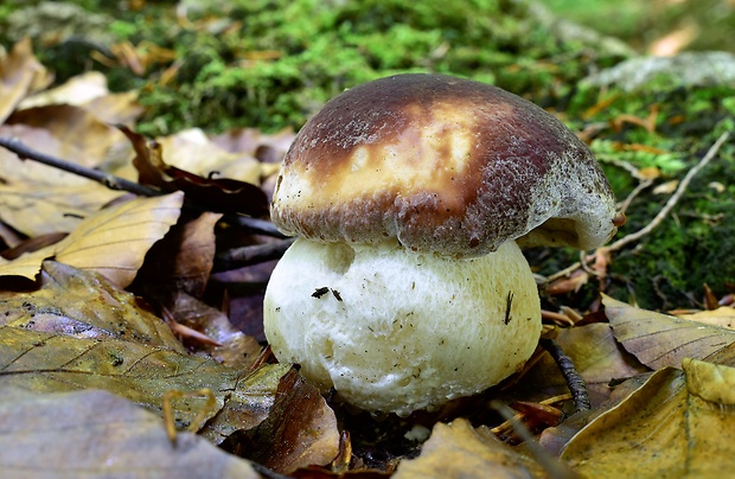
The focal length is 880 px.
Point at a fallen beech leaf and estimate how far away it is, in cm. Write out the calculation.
Pixel: (195, 183)
Endpoints: (121, 129), (267, 212)
Apparent span = √((267 - 121)² + (212 - 129)²) = 168 px
Actual span ≈ 5.9 cm
Distance = focal length × actual span / apparent span = 880 × 5.9 / 168 = 30.9 cm
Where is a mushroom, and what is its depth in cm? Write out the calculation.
Pixel: (423, 237)
Endpoints: (310, 376), (530, 106)
Apparent span = √((530 - 310)² + (376 - 106)²) = 348 px
Actual span ≈ 8.9 cm
Distance = focal length × actual span / apparent span = 880 × 8.9 / 348 = 22.5 cm
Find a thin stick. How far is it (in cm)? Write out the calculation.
Pixel: (659, 215)
Endpoints: (545, 281), (728, 136)
Apparent span = √((728 - 545)² + (281 - 136)²) = 233 px
Actual span ≈ 8.4 cm
Distance = focal length × actual span / apparent span = 880 × 8.4 / 233 = 31.7 cm
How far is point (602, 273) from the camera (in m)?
0.304
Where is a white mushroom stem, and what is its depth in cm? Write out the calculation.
Pixel: (402, 321)
Endpoints: (264, 314), (539, 326)
Apparent span = √((539 - 264)² + (326 - 314)²) = 275 px
Actual span ≈ 7.2 cm
Distance = focal length × actual span / apparent span = 880 × 7.2 / 275 = 23.0 cm
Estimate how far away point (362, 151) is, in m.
0.217
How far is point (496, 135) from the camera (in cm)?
21.7
